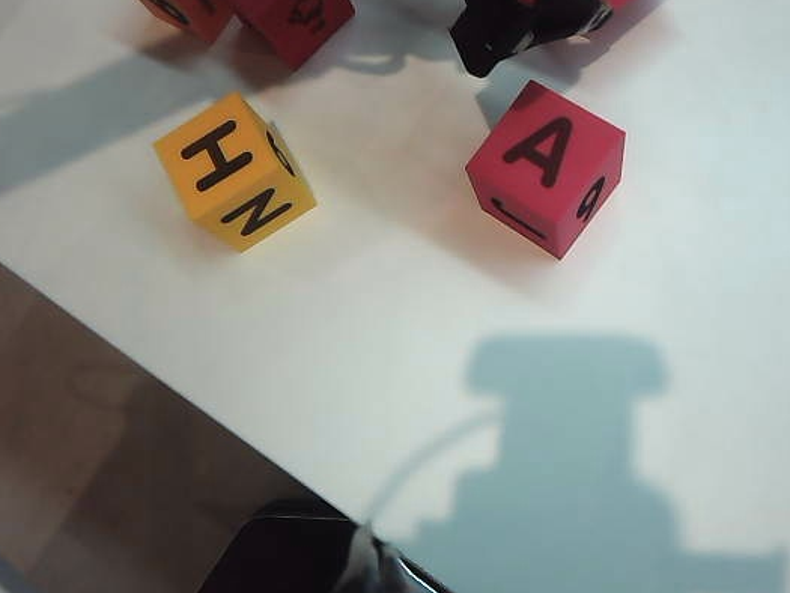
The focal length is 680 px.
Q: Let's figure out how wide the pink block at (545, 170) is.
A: 6.4cm
